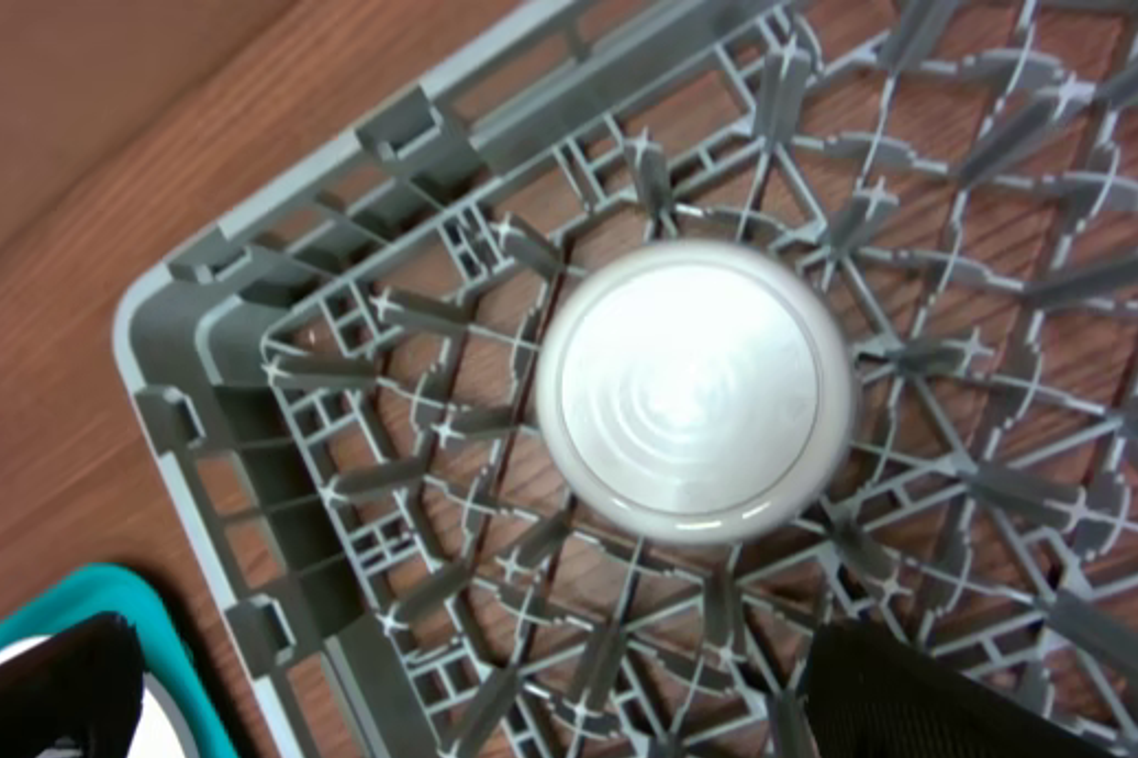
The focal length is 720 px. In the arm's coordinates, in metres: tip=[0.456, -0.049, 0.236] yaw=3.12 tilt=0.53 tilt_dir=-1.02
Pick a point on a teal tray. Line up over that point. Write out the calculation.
Teal tray: pixel (99, 589)
Going straight down, the gripper lands at: (608, 503)
Offset right in the picture ≈ -0.303 m
Offset up in the picture ≈ -0.079 m
Picture right, in the arm's axes = (cos(yaw), sin(yaw)) = (cos(3.12), sin(3.12)) = (-1.000, 0.022)
Picture up, in the arm's axes = (-sin(yaw), cos(yaw)) = (-0.022, -1.000)
Move = offset right × picture right + offset up × picture up = -0.303 × (-1.000, 0.022) + (-0.079) × (-0.022, -1.000) = (0.305, 0.072) m
Target = tip + move = (0.456, -0.049) + (0.305, 0.072) = (0.761, 0.023) m
Length of the move = √(0.305² + 0.072²) = 0.313 m
Lined up to begin with (within 0.02 m)? 0.313 ≥ 0.02, so no
